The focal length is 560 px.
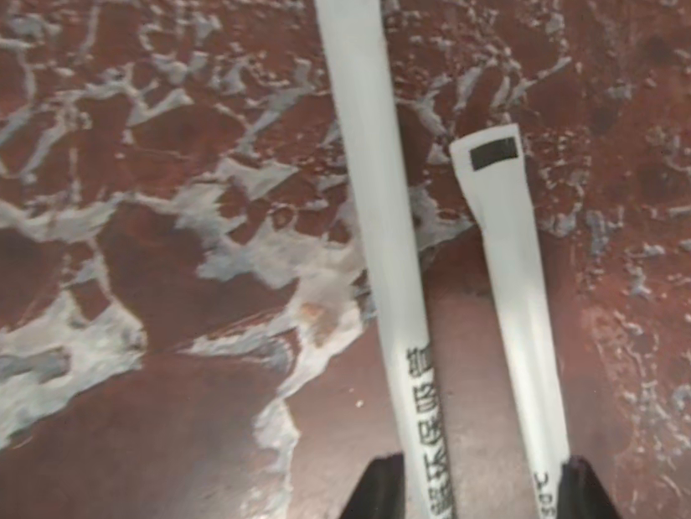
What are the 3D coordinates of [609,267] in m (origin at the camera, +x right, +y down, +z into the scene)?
(0.060, 0.002, 0.121)

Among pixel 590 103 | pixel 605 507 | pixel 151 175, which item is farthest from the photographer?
pixel 151 175

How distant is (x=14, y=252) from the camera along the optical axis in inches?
5.57

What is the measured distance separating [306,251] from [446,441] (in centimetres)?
5.3

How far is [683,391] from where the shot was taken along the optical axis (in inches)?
4.93

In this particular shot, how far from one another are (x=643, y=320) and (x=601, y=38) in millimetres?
61

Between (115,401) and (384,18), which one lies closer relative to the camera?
(384,18)

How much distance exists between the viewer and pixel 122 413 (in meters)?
0.148

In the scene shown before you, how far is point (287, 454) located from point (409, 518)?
1.25 inches

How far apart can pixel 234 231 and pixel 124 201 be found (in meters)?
0.024

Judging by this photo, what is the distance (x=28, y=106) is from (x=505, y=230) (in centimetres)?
10.3

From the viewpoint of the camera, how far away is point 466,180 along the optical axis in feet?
0.383

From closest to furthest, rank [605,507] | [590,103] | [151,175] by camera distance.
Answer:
[605,507] < [590,103] < [151,175]

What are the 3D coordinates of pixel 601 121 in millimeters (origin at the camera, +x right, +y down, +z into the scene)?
(56, -28, 113)

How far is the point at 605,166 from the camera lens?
115 millimetres

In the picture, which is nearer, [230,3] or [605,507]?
[605,507]

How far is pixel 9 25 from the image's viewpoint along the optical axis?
12.9 cm

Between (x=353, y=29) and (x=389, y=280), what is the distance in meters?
0.051

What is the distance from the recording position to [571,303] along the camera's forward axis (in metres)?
0.124

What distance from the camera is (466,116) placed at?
0.385 feet

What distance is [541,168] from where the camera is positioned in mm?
117

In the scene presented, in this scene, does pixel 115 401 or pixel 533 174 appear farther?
pixel 115 401

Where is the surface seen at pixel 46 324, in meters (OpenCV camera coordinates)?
(-0.062, 0.011, 0.145)
